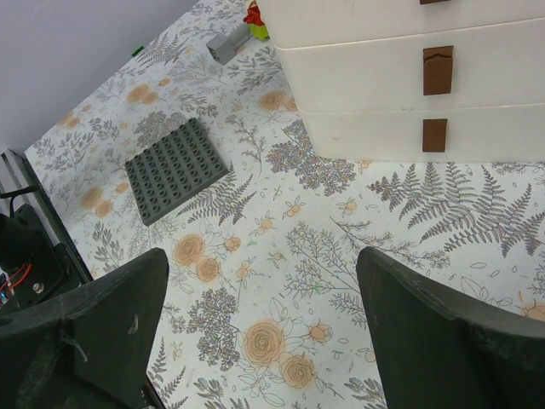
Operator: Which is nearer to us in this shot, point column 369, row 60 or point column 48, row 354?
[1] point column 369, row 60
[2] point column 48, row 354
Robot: 2
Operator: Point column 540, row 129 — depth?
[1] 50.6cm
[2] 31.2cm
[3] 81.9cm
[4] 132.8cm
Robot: 2
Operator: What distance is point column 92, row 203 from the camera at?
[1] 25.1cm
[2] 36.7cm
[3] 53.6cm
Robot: 3
